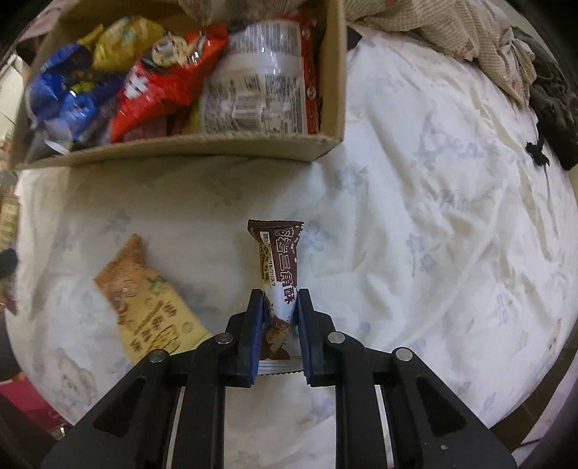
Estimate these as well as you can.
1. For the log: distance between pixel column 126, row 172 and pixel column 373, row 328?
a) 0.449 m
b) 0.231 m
b
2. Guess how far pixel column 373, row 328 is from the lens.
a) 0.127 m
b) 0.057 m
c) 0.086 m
a
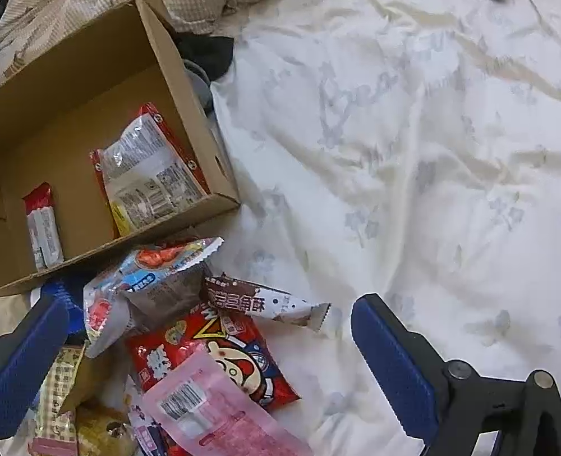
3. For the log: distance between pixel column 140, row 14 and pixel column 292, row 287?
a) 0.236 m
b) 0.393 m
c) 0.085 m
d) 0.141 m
a
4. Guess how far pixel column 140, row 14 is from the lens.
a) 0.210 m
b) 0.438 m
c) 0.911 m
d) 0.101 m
a
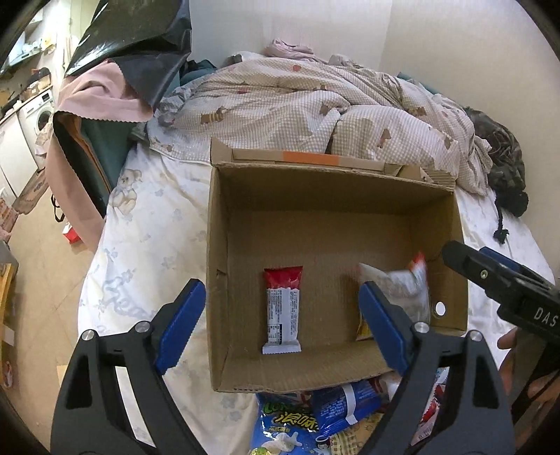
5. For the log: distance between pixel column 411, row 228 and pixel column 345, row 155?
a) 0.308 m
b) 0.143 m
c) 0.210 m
c
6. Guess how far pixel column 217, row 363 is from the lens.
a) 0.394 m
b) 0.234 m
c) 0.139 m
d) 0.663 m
c
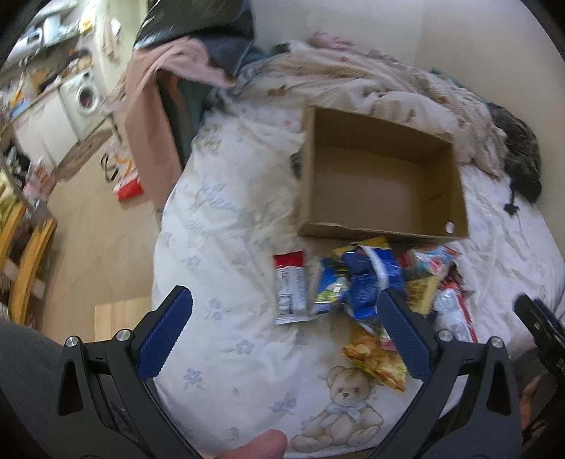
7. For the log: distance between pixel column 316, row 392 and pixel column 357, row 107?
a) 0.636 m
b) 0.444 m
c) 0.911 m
a
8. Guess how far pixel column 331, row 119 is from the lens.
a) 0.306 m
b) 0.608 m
a
